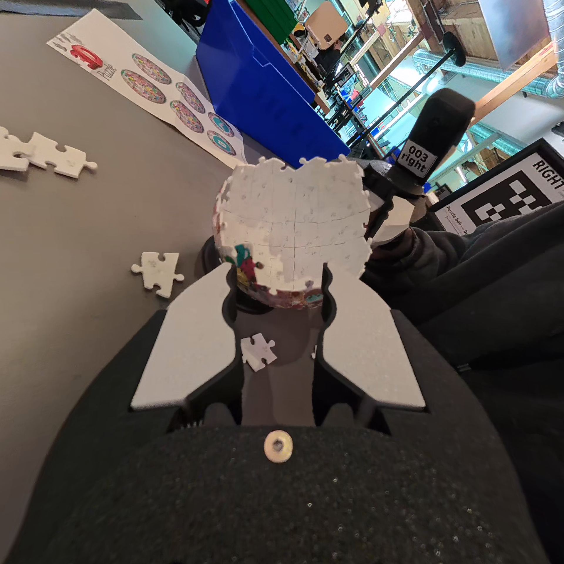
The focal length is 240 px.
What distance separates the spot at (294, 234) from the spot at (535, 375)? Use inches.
Best guess: 11.7 inches.

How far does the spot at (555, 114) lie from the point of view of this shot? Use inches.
Roughly 138.8 inches.

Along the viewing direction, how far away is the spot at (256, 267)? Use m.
The depth is 0.171 meters.

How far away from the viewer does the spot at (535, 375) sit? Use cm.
It's about 25.0 centimeters away.

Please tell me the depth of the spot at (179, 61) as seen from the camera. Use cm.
Maybe 37.7 centimeters.

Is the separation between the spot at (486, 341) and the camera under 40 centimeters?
Yes.

